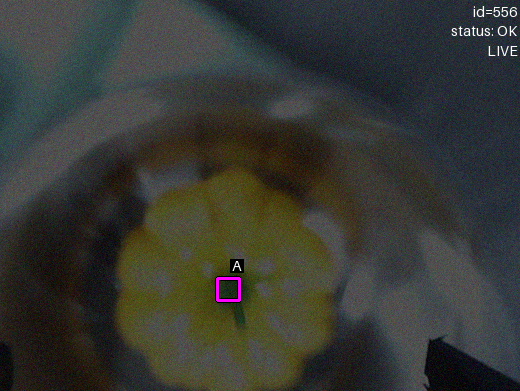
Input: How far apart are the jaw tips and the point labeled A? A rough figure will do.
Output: 7 centimeters
